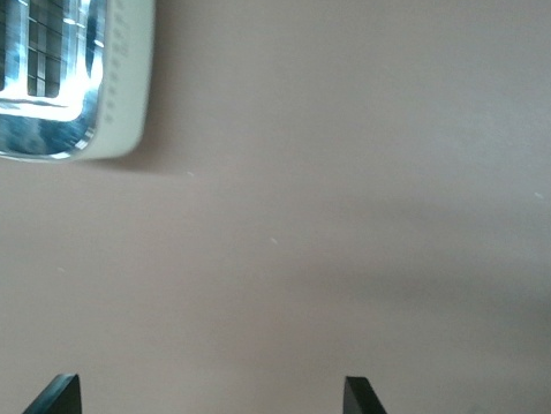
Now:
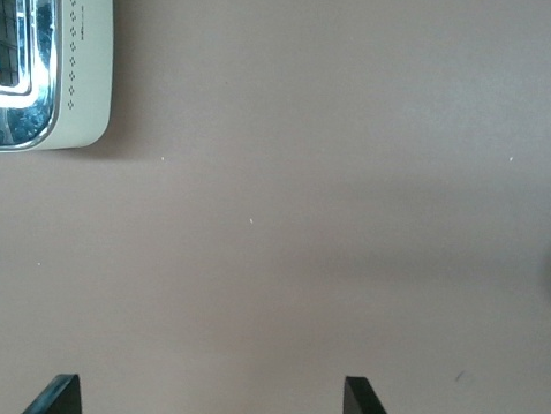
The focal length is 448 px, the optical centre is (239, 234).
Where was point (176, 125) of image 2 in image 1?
[207, 141]
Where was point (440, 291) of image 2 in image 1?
[459, 323]
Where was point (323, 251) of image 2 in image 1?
[343, 275]
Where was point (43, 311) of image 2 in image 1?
[61, 316]
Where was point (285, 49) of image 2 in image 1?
[319, 73]
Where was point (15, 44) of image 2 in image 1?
[58, 56]
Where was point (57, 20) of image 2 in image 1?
[104, 38]
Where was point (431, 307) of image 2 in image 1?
[449, 338]
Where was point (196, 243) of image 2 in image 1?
[217, 259]
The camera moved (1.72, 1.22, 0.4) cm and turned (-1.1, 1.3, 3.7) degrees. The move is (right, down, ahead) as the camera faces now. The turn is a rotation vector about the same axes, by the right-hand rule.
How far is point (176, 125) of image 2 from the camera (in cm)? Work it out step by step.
Match in image 1: (207, 141)
Lens distortion: small
Without the rotation = (207, 141) rotated by (1.1, -1.3, -3.7) degrees = (190, 134)
Disparity in x = 190 - 176 = 14 px
Pixels from centre = 190 - 239 = -49 px
Depth = (focal length * move right - pixels from centre * move ahead) / disparity = (448 * 1.72 - (-49) * 0.4) / 14 = (770.56 - (-19.6)) / 14 = 790.16 / 14 = 56.4 cm
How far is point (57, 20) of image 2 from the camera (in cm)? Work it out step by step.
Match in image 1: (104, 38)
Lens distortion: small
Without the rotation = (104, 38) rotated by (1.1, -1.3, -3.7) degrees = (79, 36)
Disparity in x = 79 - 57 = 22 px
Pixels from centre = 79 - 239 = -160 px
Depth = (focal length * move right - pixels from centre * move ahead) / disparity = (448 * 1.72 - (-160) * 0.4) / 22 = (770.56 - (-64)) / 22 = 834.56 / 22 = 37.9 cm
